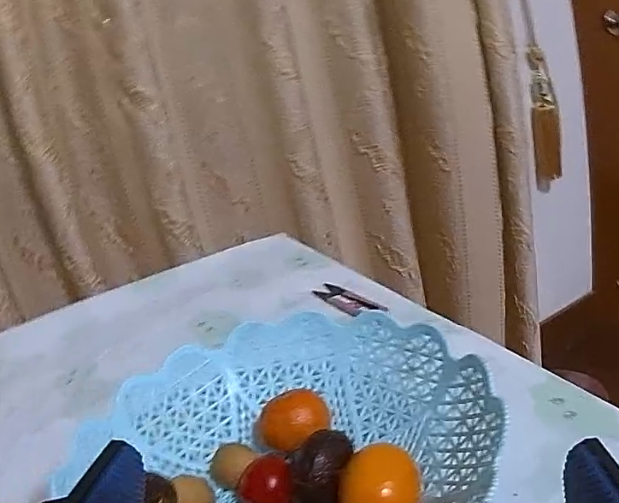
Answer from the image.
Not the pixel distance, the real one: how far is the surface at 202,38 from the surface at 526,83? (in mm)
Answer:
767
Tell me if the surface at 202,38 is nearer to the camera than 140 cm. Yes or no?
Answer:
Yes.
